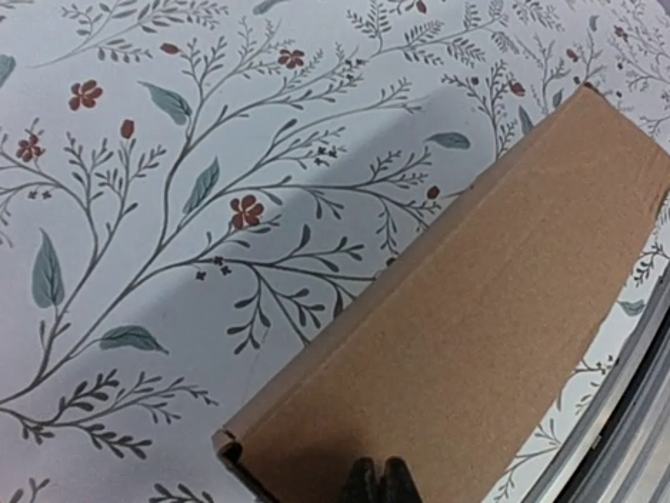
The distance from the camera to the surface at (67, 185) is 7.3 in.
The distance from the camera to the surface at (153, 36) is 8.6 in.
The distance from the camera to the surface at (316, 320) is 7.9 in.
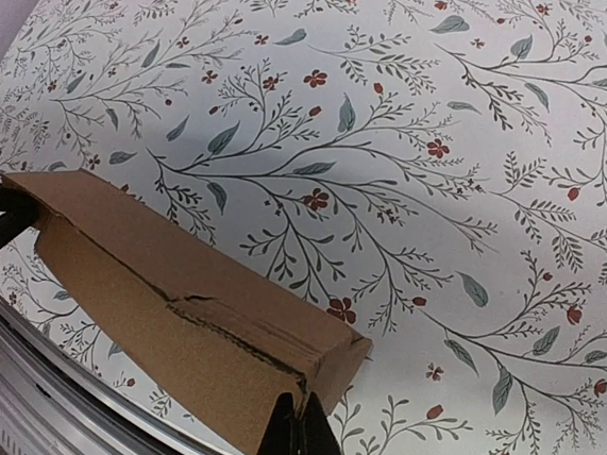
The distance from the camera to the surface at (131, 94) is 11.9 in.
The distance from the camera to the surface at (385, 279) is 8.6 in.
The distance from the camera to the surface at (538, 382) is 7.1 in.
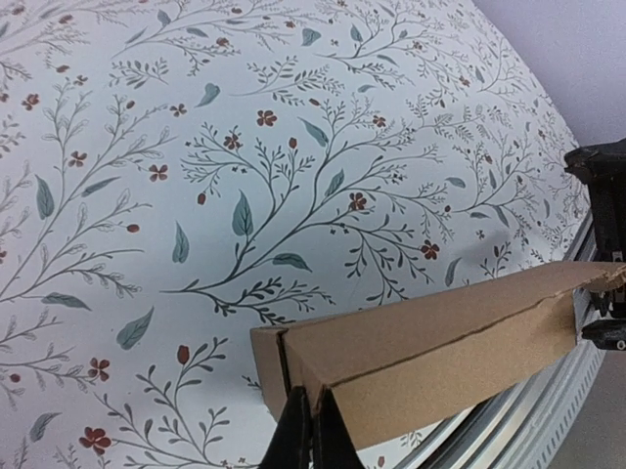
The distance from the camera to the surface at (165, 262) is 7.6 in.
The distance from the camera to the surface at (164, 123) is 8.7 in.
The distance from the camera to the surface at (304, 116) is 10.3 in.
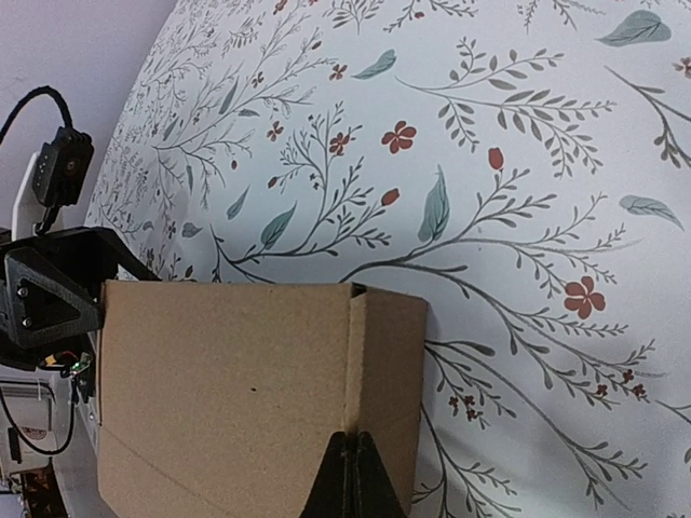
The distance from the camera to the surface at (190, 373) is 5.2 in.
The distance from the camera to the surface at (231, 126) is 10.0 in.
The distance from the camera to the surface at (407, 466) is 4.8 in.
